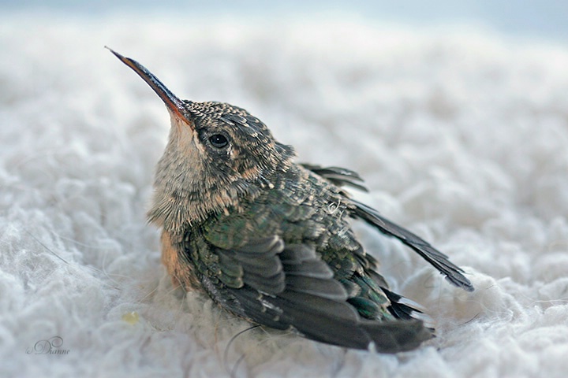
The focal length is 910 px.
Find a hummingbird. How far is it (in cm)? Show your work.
Pixel: (276, 231)
Edges: (109, 49), (418, 345)
Size in pixels = sqrt((418 - 109)^2 + (345 - 49)^2) = 428 px
True size: about 6.6 cm
Distance = focal length * true size / size in pixels = 910 * 6.6 / 428 = 14.0 cm
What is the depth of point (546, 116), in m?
0.19
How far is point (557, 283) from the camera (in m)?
0.15
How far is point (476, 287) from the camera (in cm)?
14.7
